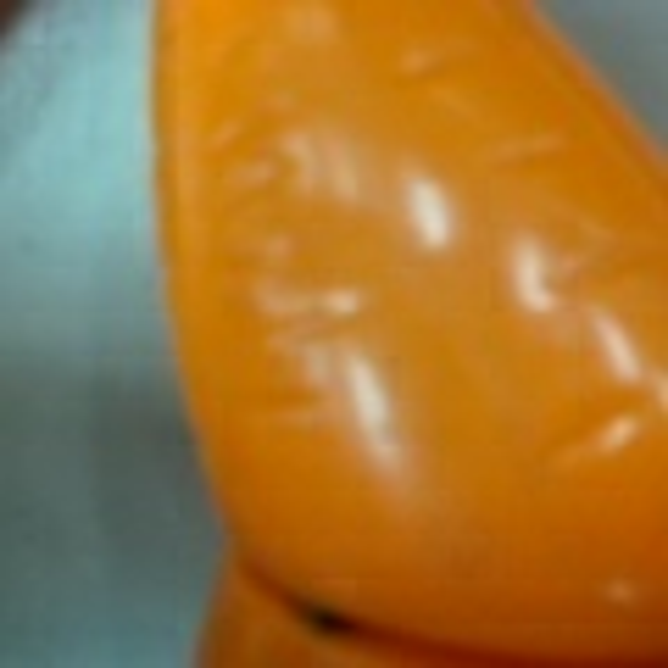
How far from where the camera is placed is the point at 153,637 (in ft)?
0.251

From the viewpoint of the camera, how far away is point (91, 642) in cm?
7.6
